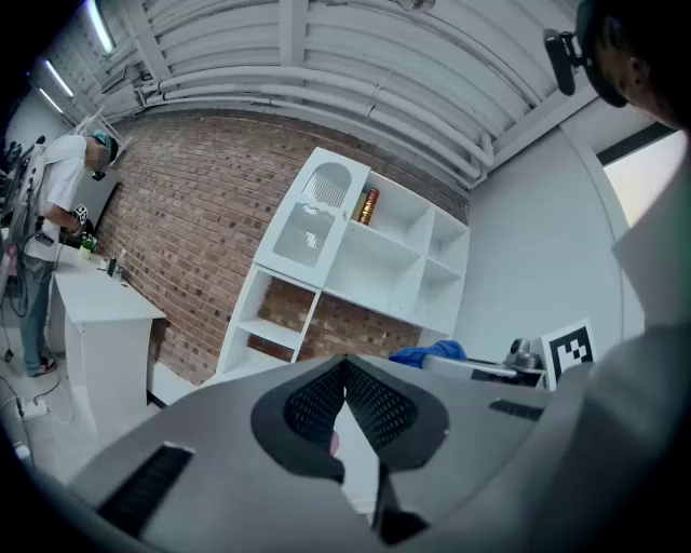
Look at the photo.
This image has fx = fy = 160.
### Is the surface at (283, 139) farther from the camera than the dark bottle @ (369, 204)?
yep

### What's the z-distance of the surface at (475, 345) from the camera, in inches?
32.2 in

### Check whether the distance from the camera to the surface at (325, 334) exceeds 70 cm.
yep

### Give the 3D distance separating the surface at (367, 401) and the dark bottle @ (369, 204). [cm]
85.4 cm

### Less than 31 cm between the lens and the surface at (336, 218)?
nope

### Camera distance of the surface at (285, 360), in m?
0.813 m

